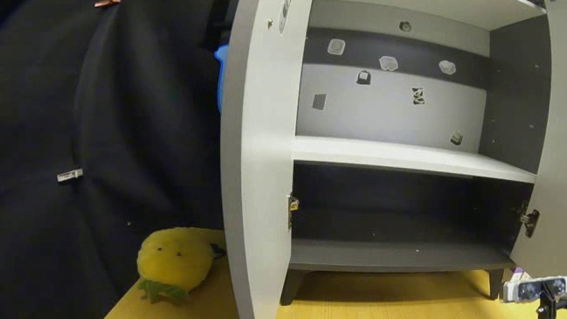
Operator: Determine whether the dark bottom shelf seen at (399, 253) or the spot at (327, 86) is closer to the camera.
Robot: dark bottom shelf seen at (399, 253)
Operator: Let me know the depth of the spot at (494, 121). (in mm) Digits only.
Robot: 555
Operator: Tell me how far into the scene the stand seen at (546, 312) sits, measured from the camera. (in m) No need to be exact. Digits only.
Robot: 0.12
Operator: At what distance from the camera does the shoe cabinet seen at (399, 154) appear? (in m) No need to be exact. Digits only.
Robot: 0.44
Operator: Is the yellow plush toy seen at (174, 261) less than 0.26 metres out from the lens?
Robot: no
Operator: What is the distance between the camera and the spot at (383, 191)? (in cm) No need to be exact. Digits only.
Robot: 68
